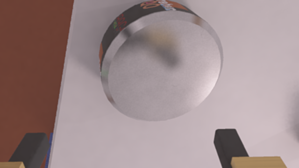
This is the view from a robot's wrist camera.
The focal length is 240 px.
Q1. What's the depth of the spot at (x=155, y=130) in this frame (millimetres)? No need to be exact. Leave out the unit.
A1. 230

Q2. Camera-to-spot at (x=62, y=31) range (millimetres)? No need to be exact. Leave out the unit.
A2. 897

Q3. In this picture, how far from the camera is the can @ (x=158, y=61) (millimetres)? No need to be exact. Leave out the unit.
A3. 148

